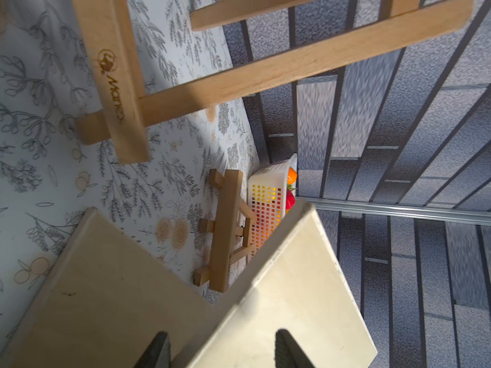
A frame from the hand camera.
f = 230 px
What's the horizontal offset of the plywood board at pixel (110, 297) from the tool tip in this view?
Maybe 3.8 in left.
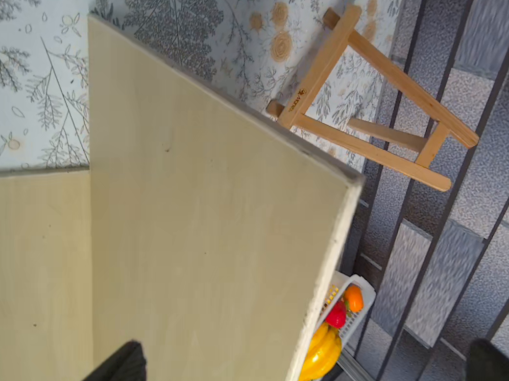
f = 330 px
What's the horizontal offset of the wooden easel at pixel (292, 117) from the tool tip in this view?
Maybe 0.5 in left.
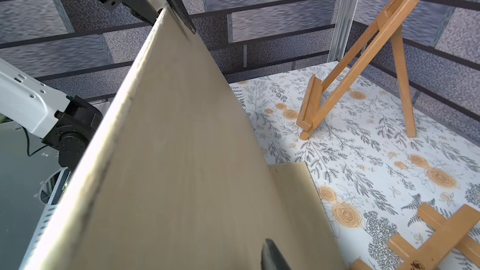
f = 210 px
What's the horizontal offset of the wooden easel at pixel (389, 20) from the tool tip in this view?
Maybe 10.1 in right.
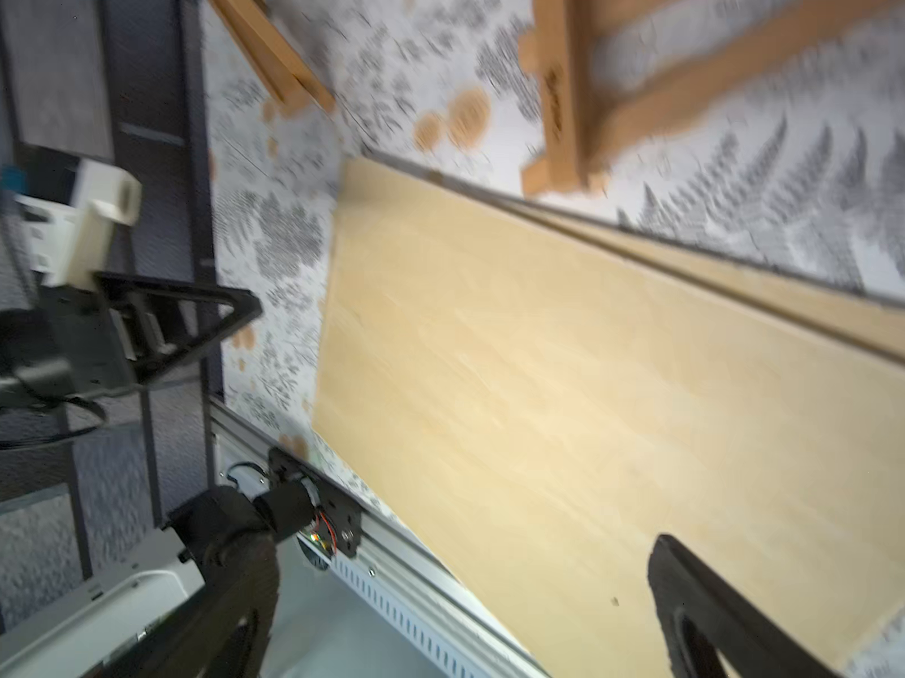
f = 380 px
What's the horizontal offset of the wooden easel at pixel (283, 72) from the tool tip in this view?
Maybe 6.8 in left.
